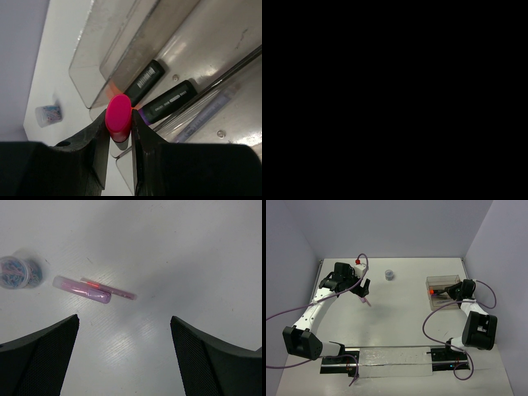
- fingertips → the magenta marker at pixel [119, 115]: 0.026 metres.
